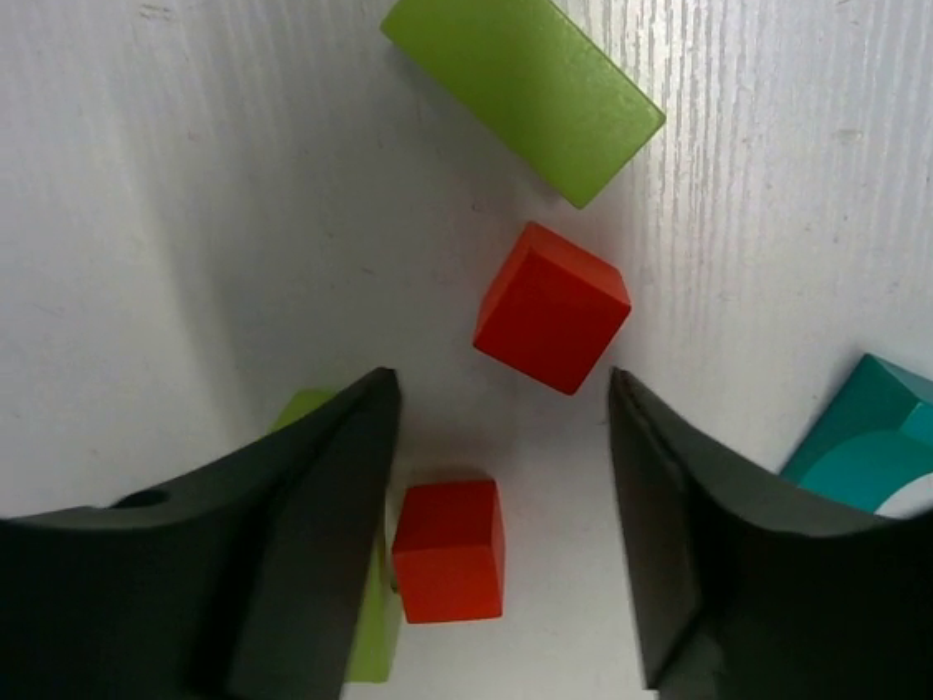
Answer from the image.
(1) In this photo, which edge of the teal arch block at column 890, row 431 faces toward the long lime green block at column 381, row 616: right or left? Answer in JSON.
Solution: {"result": "left"}
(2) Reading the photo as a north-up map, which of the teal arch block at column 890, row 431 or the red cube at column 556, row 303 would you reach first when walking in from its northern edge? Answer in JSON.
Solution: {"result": "the red cube"}
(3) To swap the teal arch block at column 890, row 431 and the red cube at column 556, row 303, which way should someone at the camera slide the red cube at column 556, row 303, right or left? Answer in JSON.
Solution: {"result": "right"}
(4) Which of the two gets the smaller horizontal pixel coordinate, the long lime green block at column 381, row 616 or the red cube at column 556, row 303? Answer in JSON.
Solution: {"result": "the long lime green block"}
